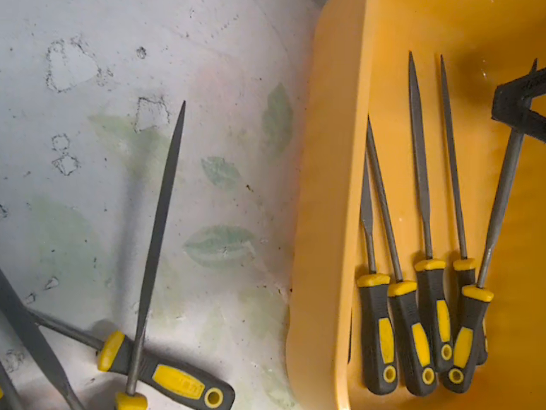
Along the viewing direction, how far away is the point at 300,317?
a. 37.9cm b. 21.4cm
b. 21.4cm

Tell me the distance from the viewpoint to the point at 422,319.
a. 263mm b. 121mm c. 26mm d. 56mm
a. 263mm

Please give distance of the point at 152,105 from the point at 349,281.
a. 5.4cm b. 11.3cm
b. 11.3cm

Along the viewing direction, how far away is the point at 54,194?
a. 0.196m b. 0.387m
a. 0.196m

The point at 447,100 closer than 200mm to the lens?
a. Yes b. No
b. No

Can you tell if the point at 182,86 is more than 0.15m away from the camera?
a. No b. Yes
b. Yes

